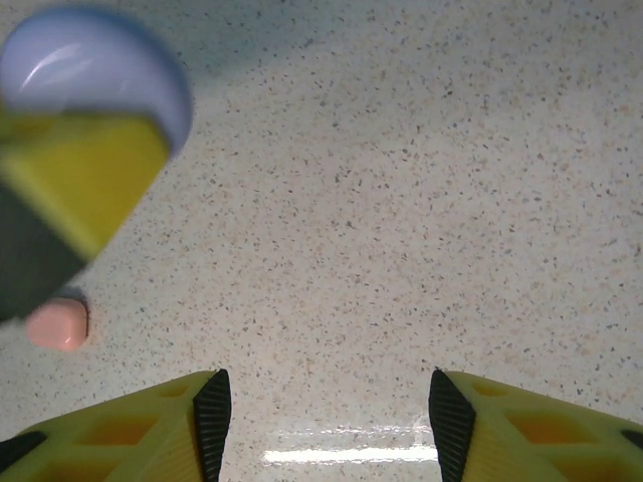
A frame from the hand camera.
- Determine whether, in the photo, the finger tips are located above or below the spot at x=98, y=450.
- In the photo, the finger tips are above the spot at x=98, y=450.
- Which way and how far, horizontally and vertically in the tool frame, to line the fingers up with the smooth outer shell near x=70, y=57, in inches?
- Go 2.7 inches left and 2.8 inches up.
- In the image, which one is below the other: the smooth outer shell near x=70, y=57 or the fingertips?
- The fingertips appear below the smooth outer shell near x=70, y=57 in the image.
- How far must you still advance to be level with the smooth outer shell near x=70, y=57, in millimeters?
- 45 millimeters from the fingertips.
